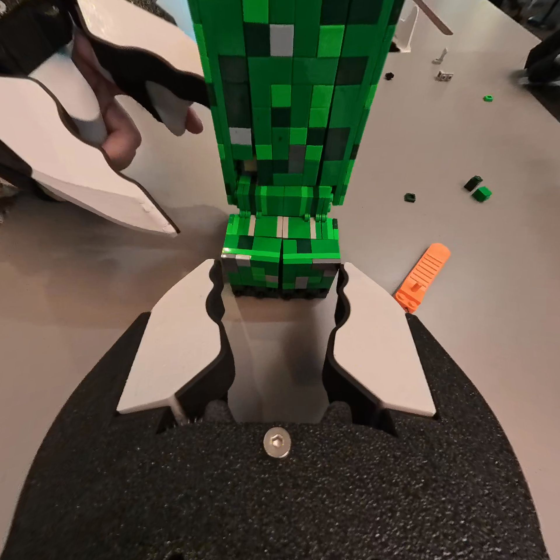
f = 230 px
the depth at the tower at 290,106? Roughly 94 mm.
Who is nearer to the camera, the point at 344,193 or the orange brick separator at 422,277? Going with the point at 344,193.
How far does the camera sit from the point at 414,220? It's 206 mm away.
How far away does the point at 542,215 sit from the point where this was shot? 210 mm or so.
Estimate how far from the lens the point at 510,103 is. The point at 510,103 sits about 293 mm away.
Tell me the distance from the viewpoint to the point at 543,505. Somewhere near 120 mm.
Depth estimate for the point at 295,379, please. It's roughly 147 mm from the lens.
